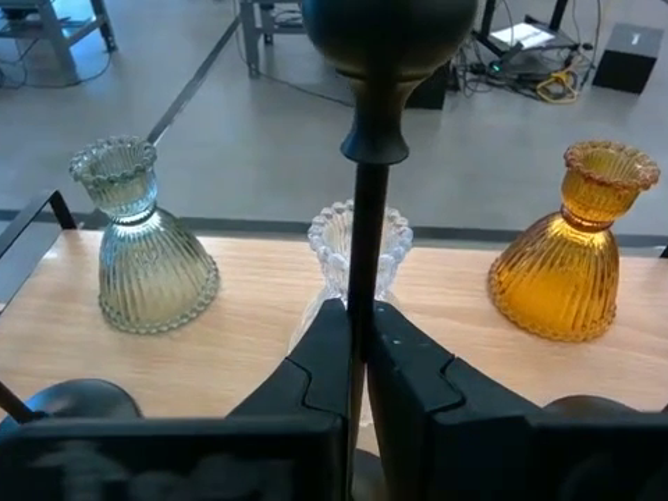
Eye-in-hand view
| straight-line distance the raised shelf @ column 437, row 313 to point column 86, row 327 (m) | 0.19 |
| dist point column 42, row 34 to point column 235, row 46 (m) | 1.23 |
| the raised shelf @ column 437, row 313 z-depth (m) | 0.25 |
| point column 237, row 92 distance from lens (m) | 2.70 |
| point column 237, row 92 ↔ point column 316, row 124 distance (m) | 0.63 |
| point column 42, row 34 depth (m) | 2.82 |
